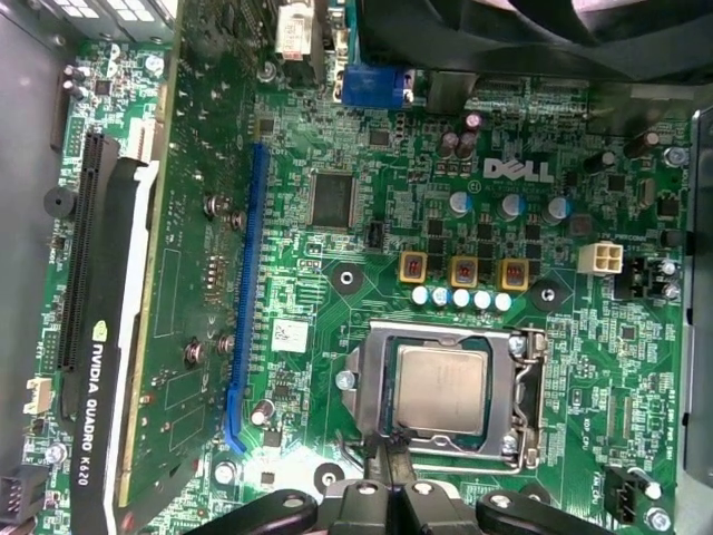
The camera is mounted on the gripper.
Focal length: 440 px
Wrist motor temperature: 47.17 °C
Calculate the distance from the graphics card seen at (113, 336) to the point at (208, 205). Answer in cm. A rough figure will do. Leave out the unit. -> 4
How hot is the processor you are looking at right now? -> Can't tell from the photo.
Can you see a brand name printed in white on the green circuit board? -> Yes, the board has DELL printed on it in white.
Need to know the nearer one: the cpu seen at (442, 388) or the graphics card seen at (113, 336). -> graphics card
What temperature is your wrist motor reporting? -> 47.17 °C
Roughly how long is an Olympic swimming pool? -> 50 metres
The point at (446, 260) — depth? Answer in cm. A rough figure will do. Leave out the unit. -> 17
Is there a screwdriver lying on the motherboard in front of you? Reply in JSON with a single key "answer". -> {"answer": "no"}
